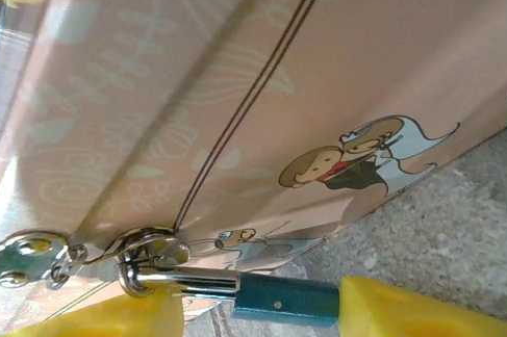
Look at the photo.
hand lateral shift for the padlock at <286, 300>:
Right 0.6 centimeters.
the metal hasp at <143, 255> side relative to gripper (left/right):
Left.
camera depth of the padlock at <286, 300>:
9.0 centimeters.
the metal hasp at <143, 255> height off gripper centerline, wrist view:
Up 1.6 centimeters.
